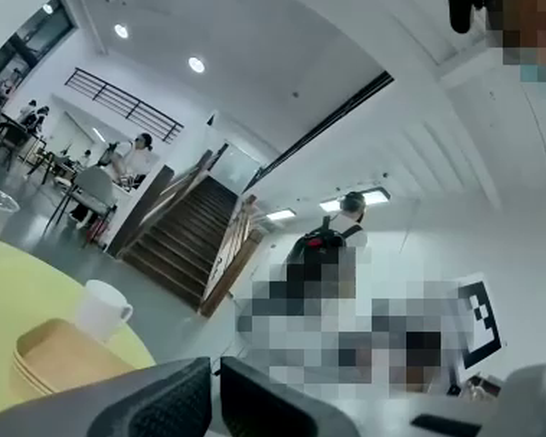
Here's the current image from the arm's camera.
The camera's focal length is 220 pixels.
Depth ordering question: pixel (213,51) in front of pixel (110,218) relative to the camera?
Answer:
no
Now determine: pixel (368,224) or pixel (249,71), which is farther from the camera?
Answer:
pixel (249,71)
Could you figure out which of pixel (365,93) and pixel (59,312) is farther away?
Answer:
pixel (365,93)
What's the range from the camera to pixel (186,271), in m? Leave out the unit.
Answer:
2.78
